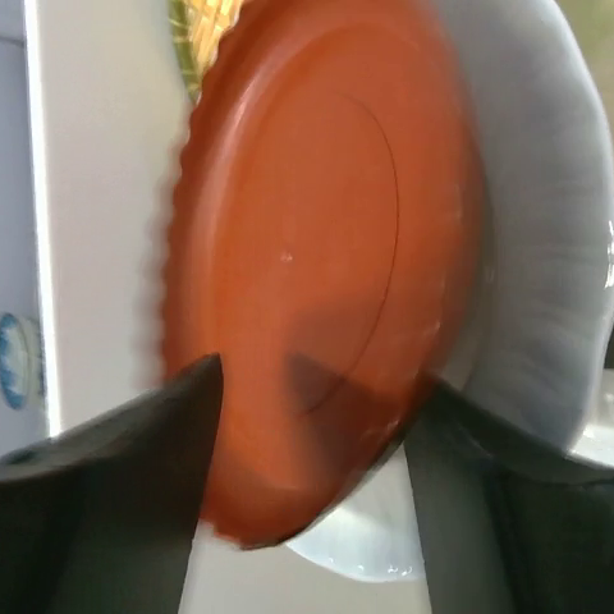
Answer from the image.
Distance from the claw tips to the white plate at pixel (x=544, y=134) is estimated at 3.4 inches.
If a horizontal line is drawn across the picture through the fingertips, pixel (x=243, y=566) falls below it.
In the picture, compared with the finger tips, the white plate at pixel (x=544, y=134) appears higher.
